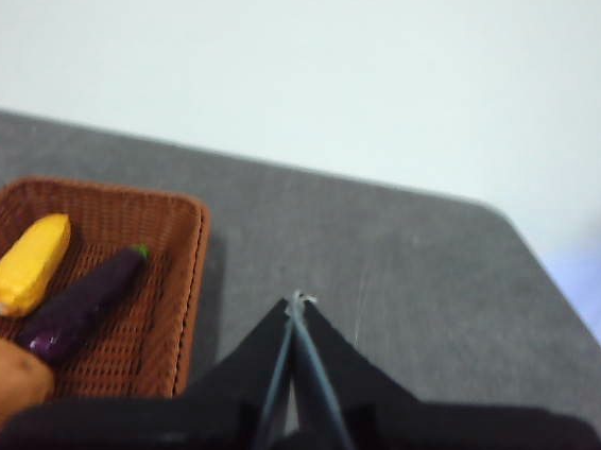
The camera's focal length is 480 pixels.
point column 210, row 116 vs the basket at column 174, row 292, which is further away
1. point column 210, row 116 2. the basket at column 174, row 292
1
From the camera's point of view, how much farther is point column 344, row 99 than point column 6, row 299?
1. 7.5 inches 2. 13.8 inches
2
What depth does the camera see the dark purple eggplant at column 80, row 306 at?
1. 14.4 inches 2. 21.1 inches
1
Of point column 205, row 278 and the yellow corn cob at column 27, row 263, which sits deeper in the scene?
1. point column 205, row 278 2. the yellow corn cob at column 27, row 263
1
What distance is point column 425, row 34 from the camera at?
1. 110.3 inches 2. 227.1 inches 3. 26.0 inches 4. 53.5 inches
3
